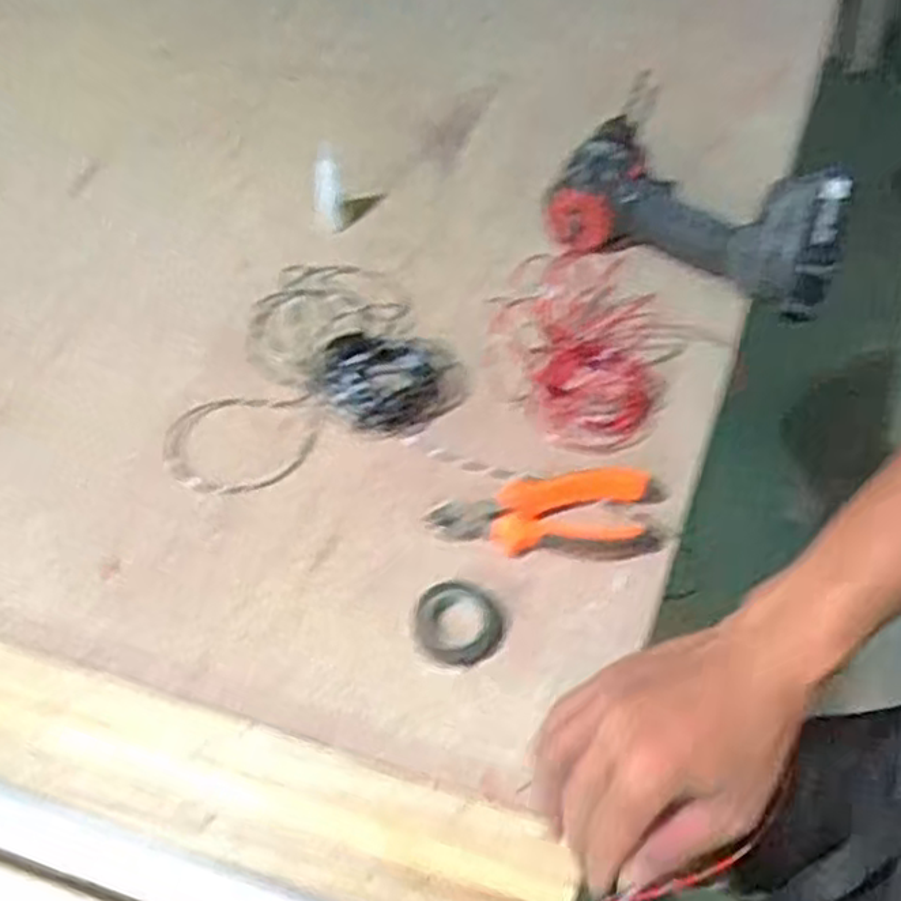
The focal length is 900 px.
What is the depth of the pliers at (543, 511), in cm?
61.0
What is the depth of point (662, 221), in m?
0.692
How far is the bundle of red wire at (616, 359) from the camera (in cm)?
67.0
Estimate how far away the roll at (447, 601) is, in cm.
57.1
